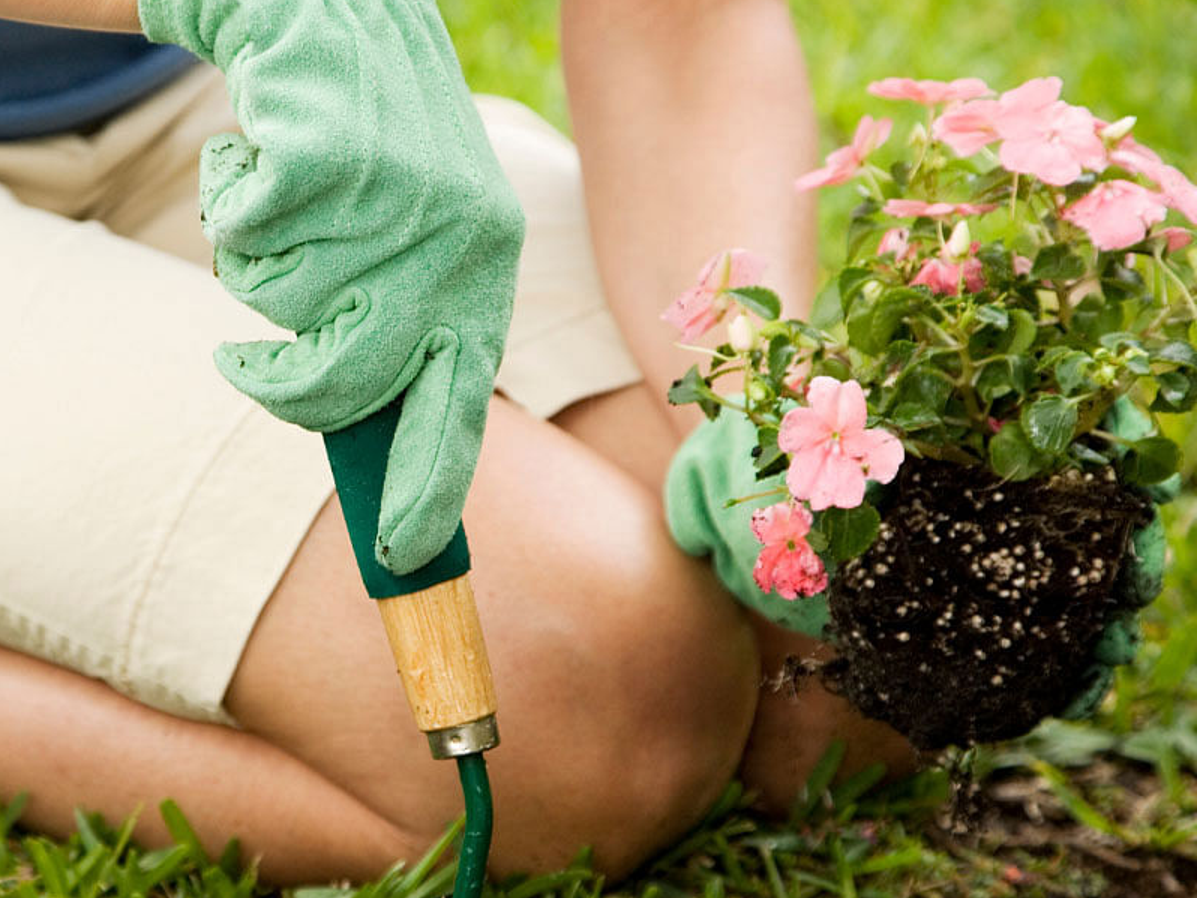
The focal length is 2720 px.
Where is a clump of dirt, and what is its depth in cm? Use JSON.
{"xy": [981, 600], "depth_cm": 93.1}
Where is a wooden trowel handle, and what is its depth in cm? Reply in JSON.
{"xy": [419, 603], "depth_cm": 85.5}
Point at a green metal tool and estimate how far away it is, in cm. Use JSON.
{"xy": [458, 738], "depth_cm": 86.2}
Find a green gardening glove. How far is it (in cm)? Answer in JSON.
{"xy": [350, 168], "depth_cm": 82.9}
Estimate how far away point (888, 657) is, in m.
0.948
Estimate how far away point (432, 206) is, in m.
0.848
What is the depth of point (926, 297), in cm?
89.4
